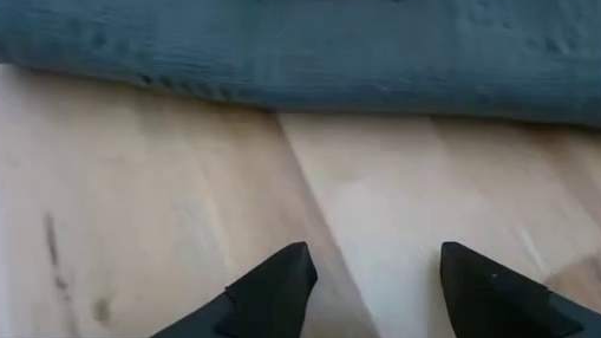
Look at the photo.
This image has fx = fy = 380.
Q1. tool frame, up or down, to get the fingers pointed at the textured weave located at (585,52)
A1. For pointing at the textured weave located at (585,52), the required vertical shift in the tool frame is up.

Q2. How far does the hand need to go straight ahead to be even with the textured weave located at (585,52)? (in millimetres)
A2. Along the gripper's pointing direction, the textured weave located at (585,52) lies ahead of the fingertips by 46 mm.

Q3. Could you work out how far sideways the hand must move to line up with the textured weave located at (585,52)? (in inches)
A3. Measured left/right from the fingertips, the textured weave located at (585,52) sits 2.9 in right.

